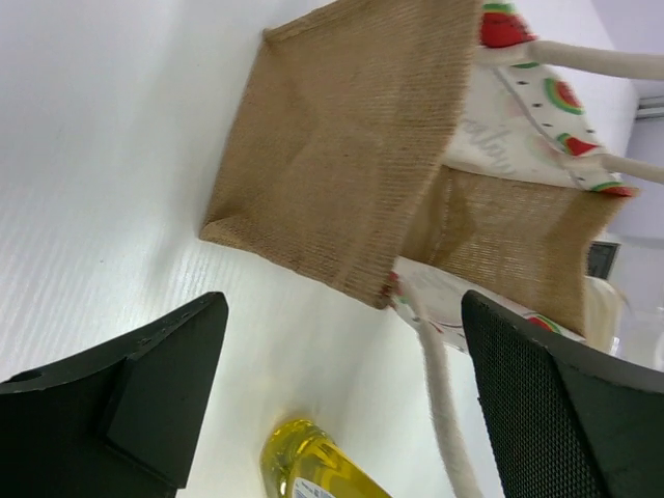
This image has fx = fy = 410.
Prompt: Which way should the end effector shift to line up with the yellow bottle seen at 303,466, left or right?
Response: Left

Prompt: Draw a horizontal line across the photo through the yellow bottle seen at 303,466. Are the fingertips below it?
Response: No

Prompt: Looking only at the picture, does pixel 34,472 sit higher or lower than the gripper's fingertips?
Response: Lower

